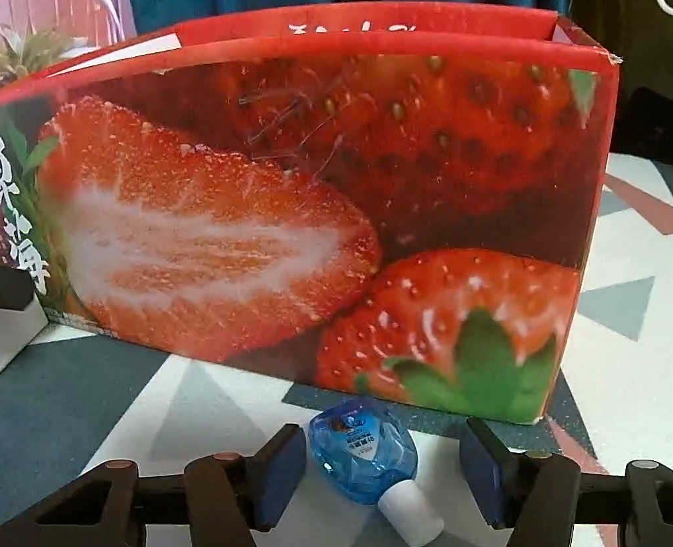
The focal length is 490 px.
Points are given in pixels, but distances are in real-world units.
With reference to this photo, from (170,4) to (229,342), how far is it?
1.543 feet

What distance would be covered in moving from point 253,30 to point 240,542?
36.1 centimetres

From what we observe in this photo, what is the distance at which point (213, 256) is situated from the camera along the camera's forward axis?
0.553 ft

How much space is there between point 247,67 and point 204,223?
0.056 m

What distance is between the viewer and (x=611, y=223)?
0.284m

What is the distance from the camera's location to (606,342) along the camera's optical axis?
0.195m

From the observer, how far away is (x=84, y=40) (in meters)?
0.799

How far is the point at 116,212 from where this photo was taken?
6.89 inches

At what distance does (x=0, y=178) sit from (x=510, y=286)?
225 mm

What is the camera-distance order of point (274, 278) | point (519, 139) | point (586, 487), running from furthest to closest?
point (274, 278)
point (519, 139)
point (586, 487)

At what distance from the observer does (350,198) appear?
13.8cm

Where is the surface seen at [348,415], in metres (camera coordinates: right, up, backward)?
(0.003, -0.046, -0.156)

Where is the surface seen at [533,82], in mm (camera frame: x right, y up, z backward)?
(44, 45, -102)

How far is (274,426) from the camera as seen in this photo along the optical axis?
176 mm

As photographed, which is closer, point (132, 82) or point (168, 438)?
point (132, 82)

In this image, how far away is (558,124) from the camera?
0.105 m

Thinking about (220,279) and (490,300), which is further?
(220,279)

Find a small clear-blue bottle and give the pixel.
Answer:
(365,454)
